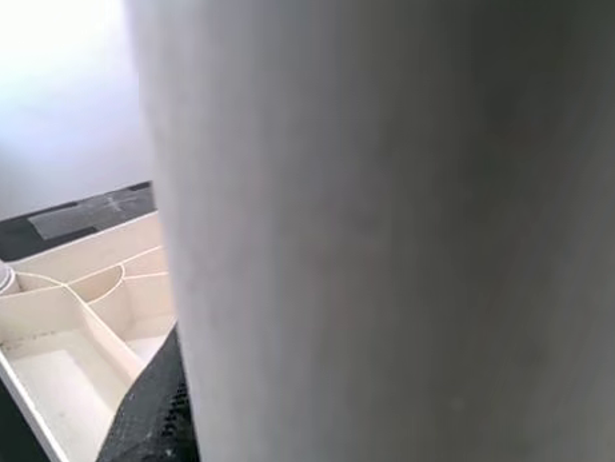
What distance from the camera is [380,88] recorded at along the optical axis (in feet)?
0.138

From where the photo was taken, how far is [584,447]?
0.062 metres

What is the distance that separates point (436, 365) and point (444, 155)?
0.021 metres

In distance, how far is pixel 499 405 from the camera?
2.18 inches

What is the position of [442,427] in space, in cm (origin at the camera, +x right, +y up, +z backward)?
(1.4, -2.0, -5.6)

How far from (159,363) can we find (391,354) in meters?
0.035

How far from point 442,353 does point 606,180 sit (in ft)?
0.070

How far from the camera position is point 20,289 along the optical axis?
327 millimetres

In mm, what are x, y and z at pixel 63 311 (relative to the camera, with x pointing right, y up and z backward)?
(-142, -47, -314)

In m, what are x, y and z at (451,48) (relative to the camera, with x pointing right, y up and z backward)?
(0.011, 0.014, -0.040)

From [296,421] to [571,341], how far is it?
29mm

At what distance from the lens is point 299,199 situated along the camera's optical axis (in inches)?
1.82

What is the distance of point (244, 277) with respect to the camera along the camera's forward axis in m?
0.051

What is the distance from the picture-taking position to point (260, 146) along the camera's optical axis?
0.045 meters

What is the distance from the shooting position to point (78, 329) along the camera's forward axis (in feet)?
1.037

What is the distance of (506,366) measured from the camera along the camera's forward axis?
0.175 feet
